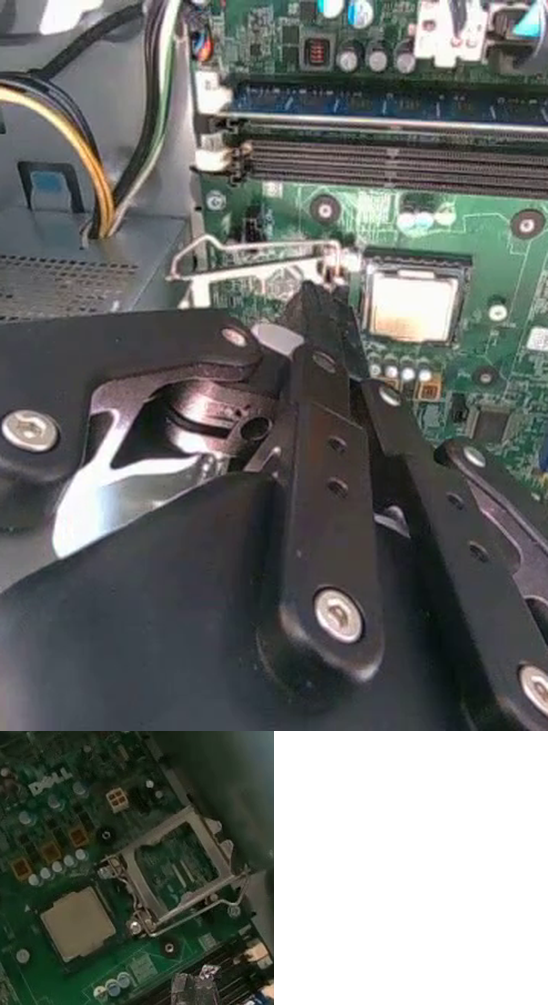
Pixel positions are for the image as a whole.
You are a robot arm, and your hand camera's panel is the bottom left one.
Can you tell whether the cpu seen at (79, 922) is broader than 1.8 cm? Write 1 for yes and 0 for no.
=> 1
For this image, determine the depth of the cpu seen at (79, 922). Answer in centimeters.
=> Close to 24.4 cm.
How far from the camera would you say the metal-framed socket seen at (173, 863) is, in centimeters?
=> That's 26.4 cm.
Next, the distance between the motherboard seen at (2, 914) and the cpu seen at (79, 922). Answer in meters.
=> It's about 0.045 m.
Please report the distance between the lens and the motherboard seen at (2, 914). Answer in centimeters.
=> 24.9 cm or so.
